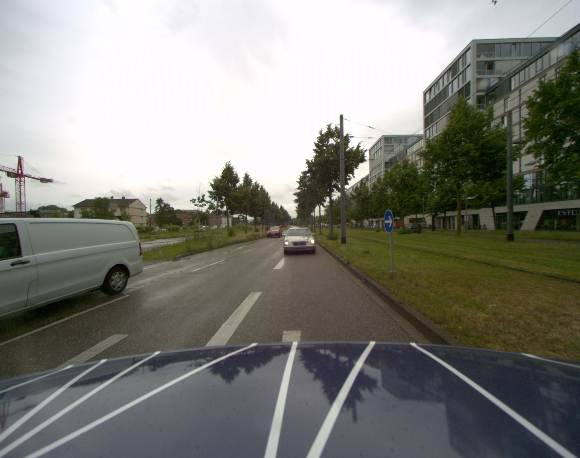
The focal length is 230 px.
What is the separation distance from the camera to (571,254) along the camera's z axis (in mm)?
9831

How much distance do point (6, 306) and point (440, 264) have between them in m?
10.8

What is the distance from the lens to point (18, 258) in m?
4.15

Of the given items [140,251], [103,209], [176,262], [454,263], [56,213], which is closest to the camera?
[140,251]

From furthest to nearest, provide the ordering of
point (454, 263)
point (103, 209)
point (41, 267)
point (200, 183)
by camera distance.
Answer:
point (103, 209)
point (200, 183)
point (454, 263)
point (41, 267)

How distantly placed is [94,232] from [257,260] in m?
7.02

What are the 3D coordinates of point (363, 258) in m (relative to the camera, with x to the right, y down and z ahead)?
(3.03, 1.19, 9.30)

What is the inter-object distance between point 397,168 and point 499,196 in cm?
1218

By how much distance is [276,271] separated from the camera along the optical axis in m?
8.64

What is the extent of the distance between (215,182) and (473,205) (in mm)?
34087

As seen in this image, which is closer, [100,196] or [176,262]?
[176,262]

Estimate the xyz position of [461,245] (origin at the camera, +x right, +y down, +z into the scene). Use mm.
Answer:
(10712, 1005, 14054)

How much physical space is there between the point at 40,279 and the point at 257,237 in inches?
975

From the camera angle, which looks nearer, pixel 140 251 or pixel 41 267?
pixel 41 267

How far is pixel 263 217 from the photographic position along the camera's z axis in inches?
2398

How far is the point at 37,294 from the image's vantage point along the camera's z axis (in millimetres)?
4126

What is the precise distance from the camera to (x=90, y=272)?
5.08 m

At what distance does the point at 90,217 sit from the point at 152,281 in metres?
82.7

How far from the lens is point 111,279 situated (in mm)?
5597

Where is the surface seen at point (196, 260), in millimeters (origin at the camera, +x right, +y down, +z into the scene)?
(-4916, 1684, 12238)

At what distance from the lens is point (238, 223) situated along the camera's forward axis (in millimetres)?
77352

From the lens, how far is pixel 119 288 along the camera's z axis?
5.83m

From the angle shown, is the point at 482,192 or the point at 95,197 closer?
the point at 482,192
